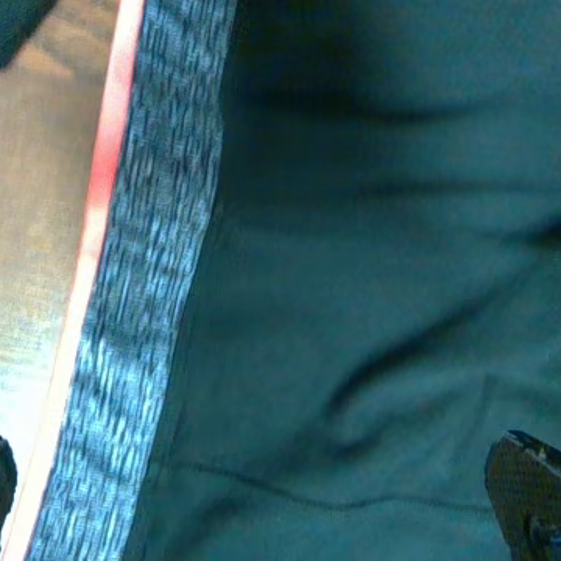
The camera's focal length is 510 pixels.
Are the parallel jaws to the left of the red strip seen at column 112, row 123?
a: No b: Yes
a
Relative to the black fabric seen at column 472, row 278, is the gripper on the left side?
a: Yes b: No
a
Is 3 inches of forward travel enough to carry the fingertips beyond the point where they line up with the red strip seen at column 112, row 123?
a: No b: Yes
a
